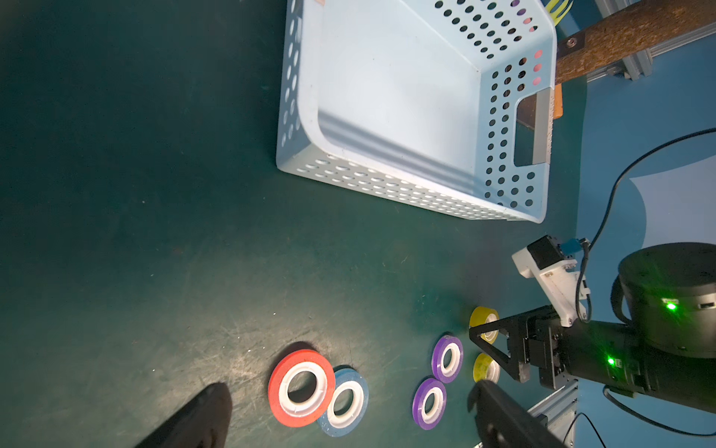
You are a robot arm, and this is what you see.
[request] In image space from the wrist cam, does the gripper go up or down toward the red tape roll @ (294, 414)?
[reply] down
[request] What is the up/down distance the TCP must travel in the tool frame to align with the blue tape roll @ (336, 425)? Answer in mm.
[reply] 156mm down
[request] The blue tape roll @ (336, 425): how far in front of the fingers, along the direction the hand points? Answer in mm.
[reply] 68mm
